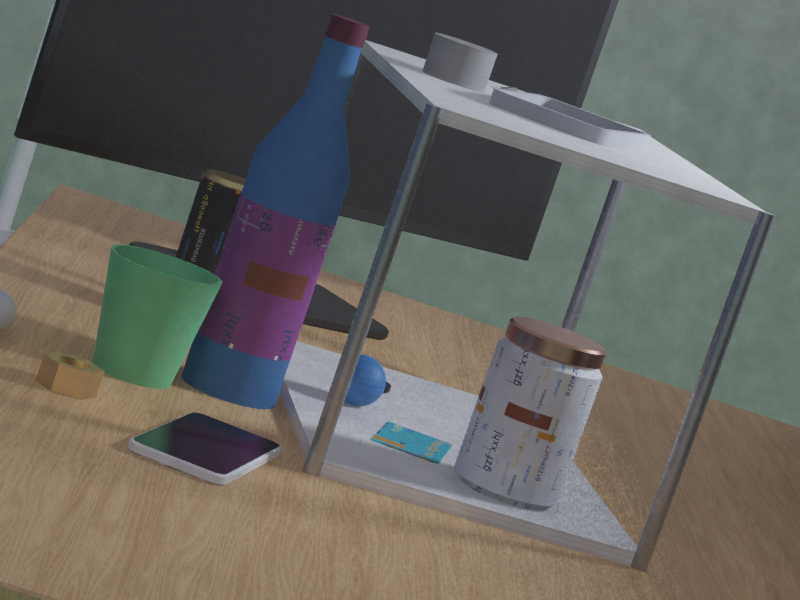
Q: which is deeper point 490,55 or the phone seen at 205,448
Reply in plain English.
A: Point 490,55 is deeper.
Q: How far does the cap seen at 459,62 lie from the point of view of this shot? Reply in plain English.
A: I'd estimate 2.06 meters.
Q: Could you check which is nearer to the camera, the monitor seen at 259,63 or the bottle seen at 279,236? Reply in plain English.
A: That would be the bottle.
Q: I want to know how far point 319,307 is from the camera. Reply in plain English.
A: Roughly 2.46 meters from the viewpoint.
